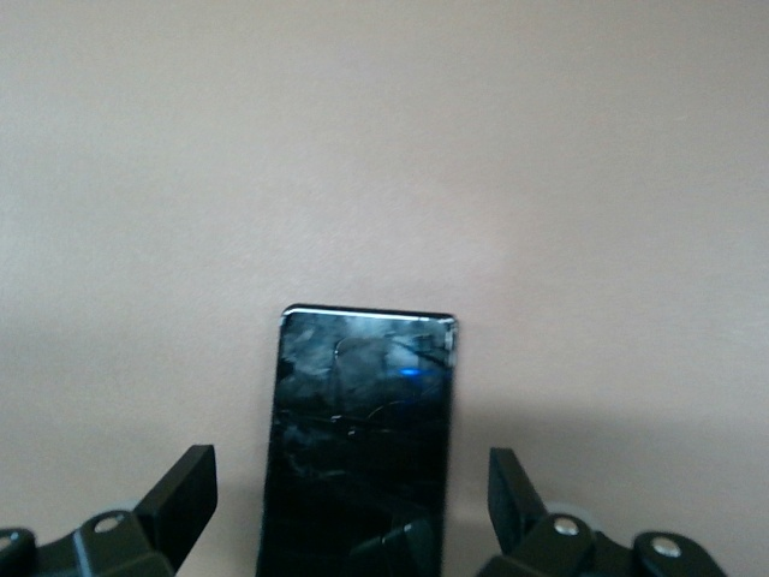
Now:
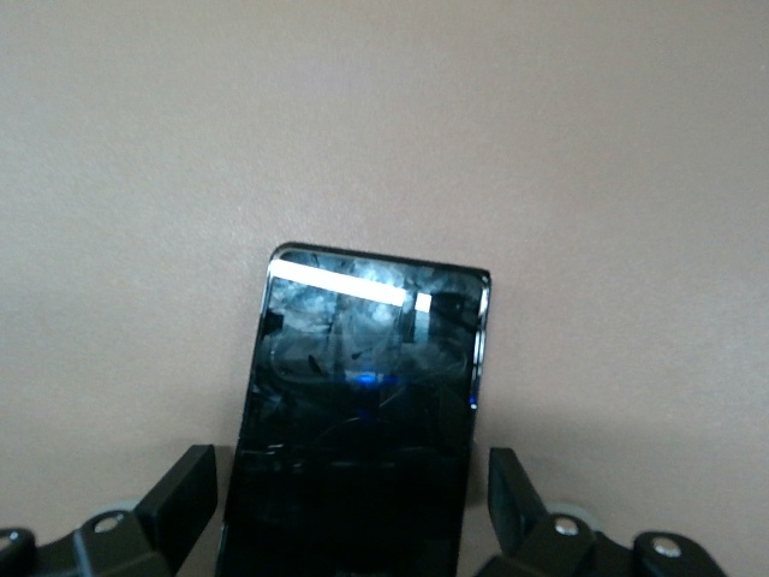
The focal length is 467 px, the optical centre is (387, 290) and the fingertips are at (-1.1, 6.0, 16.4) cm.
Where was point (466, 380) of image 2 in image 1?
[441, 404]
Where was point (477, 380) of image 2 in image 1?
[450, 402]
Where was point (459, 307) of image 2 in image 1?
[431, 346]
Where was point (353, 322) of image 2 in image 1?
[348, 365]
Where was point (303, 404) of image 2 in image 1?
[314, 431]
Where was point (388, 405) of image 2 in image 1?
[379, 427]
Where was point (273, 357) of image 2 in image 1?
[288, 396]
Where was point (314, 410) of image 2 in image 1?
[322, 435]
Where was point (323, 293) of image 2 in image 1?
[323, 343]
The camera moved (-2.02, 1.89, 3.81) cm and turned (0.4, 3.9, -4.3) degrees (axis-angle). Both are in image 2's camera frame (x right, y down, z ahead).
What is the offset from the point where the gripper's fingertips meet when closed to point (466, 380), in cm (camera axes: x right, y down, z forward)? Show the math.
In image 1: (441, 404)
Lens distortion: small
With the camera's turn undone = (441, 404) rotated by (-0.4, -3.9, 4.3) degrees = (400, 409)
Parallax in x = 400 − 466 = -66 px
Pixels from centre = 400 − 387 = 13 px
Depth = (focal length × move right − pixels from centre × move ahead) / parallax = (467 × (-2.02) − 13 × 3.81) / (-66) = (-943.34 − 49.53) / (-66) = -992.87 / (-66) = 15.0 cm
Right of the camera = (x − centre x) × depth / focal length = (466 − 387) × 15.0 / 467 = 2.5 cm
Down from the camera = (y − centre y) × depth / focal length = (380 − 290) × 15.0 / 467 = 2.9 cm
Offset = (right, down, depth) − fingertips = (2.5, 2.9, 15.0) − (-1.1, 6.0, 16.4) = (3.6, -3.1, -1.4) cm
Between the fingers? no
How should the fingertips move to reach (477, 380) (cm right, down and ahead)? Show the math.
In image 1: (450, 402)
Lens distortion: small
With the camera's turn undone = (450, 402) rotated by (-0.4, -3.9, 4.3) degrees = (409, 408)
Parallax in x = 409 − 477 = -68 px
Pixels from centre = 409 − 387 = 22 px
Depth = (focal length × move right − pixels from centre × move ahead) / parallax = (467 × (-2.02) − 22 × 3.81) / (-68) = (-943.34 − 83.82) / (-68) = -1027.16 / (-68) = 15.1 cm
Right of the camera = (x − centre x) × depth / focal length = (477 − 387) × 15.1 / 467 = 2.9 cm
Down from the camera = (y − centre y) × depth / focal length = (380 − 290) × 15.1 / 467 = 2.9 cm
Offset = (right, down, depth) − fingertips = (2.9, 2.9, 15.1) − (-1.1, 6.0, 16.4) = (4.0, -3.1, -1.3) cm
Between the fingers? no
